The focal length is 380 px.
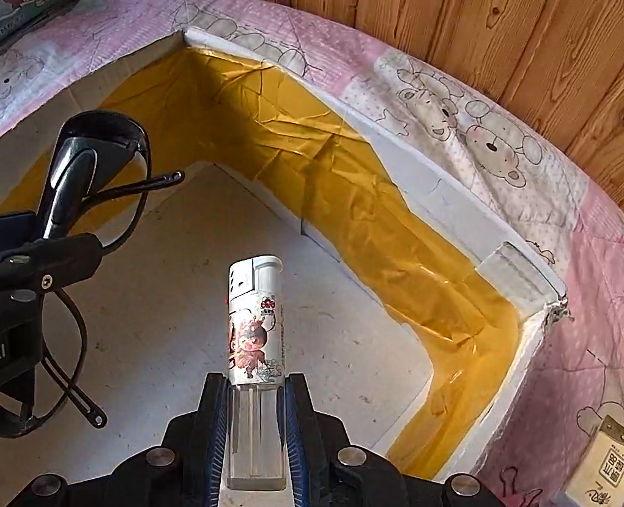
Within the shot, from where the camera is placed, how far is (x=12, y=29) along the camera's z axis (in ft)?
1.275

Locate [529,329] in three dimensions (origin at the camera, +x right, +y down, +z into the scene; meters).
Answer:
(0.081, 0.026, 0.121)

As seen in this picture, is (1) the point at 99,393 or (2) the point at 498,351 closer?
(2) the point at 498,351

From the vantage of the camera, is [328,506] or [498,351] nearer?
[328,506]

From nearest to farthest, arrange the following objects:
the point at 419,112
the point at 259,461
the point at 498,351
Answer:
the point at 259,461 → the point at 498,351 → the point at 419,112

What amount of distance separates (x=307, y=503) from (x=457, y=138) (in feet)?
1.022

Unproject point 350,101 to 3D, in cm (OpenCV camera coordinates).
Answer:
(3.6, -12.9, 30.3)

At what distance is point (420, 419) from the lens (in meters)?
0.166

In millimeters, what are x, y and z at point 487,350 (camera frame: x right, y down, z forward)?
(82, 42, 155)

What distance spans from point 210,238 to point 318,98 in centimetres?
12.4

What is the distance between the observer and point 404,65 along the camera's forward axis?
1.115 feet

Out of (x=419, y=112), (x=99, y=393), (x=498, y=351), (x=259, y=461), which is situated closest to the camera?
(x=259, y=461)

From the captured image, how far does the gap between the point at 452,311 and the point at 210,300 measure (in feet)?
0.446

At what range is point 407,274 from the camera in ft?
0.607

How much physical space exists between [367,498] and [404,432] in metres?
0.122

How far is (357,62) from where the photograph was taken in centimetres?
33.5

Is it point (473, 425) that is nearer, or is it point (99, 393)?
point (473, 425)

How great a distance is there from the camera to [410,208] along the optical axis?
0.153 metres

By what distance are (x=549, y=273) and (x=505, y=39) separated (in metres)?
0.289

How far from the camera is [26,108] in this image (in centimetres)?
29.4

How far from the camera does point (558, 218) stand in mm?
282

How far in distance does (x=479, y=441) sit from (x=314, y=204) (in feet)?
0.493

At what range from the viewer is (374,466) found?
0.239 ft
